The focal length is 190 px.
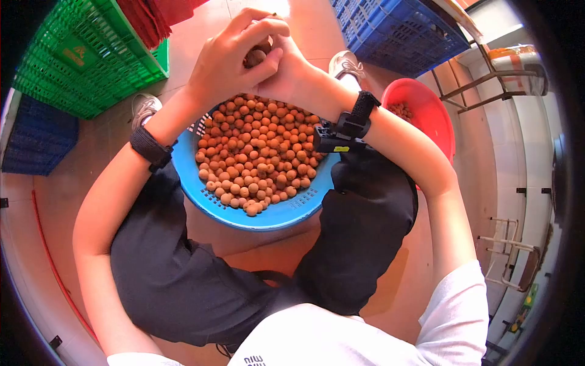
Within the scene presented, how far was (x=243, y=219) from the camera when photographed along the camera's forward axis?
36.4cm

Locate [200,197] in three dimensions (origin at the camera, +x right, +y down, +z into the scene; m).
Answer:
(-0.159, 0.032, 0.347)

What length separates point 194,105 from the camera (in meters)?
0.175

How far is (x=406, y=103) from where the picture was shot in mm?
524

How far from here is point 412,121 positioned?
1.759 feet

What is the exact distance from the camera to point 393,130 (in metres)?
0.175

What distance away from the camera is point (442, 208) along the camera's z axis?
15.8cm

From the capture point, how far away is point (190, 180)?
35.3 cm

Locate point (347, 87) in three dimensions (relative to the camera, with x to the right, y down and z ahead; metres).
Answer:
(0.165, -0.231, 0.401)

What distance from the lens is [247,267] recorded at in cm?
45.6

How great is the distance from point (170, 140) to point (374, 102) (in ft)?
0.714

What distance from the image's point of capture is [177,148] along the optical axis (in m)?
0.340

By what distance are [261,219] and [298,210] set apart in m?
0.077

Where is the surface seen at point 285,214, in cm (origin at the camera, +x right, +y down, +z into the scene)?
(1.0, 6.7, 37.7)
